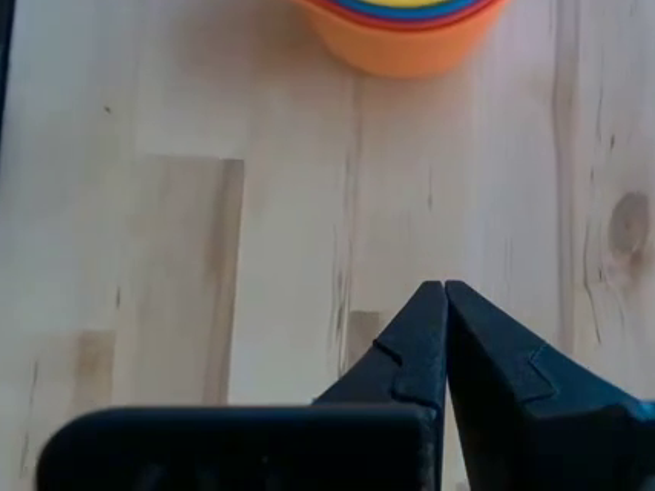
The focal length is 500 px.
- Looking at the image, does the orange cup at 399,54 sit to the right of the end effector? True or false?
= false
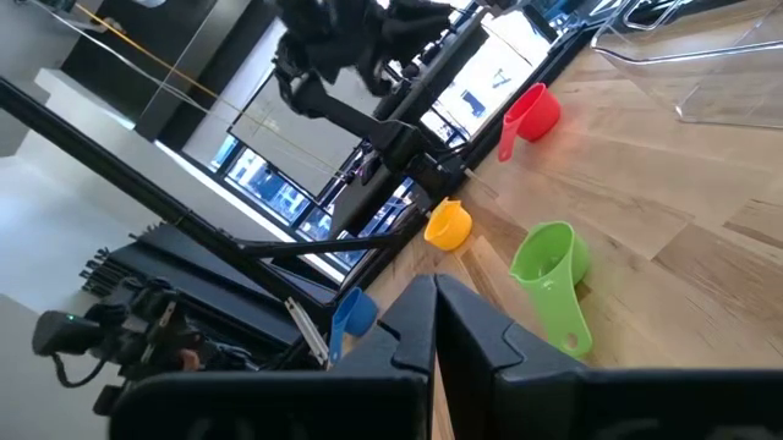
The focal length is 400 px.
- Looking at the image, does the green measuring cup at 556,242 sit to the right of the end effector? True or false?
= true
